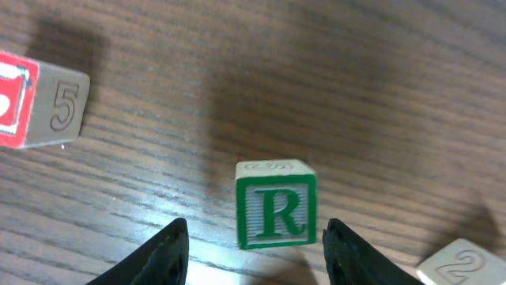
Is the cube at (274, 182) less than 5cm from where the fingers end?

Yes

